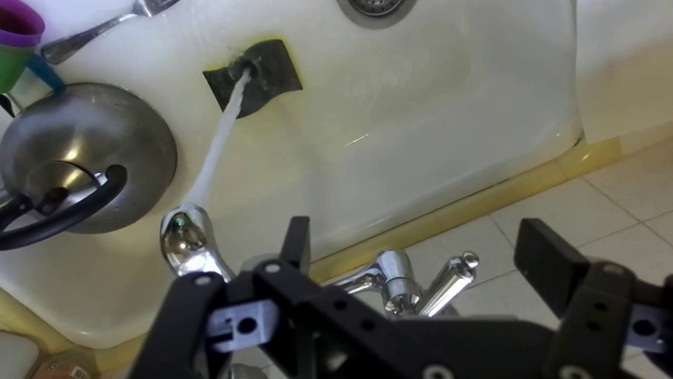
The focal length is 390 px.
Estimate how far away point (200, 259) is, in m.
0.211
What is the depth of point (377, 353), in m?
0.074
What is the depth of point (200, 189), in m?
0.253
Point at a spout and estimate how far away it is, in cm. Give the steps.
Position in the image: (190, 251)
Edge pixels: (166, 260), (214, 239)
Size in the image = √((214 − 166)² + (260 − 239)²) = 52 px
Actual size ≈ 2.7 cm
Distance from the camera = focal length × actual size / size in the image = 390 × 2.7 / 52 = 20.2 cm
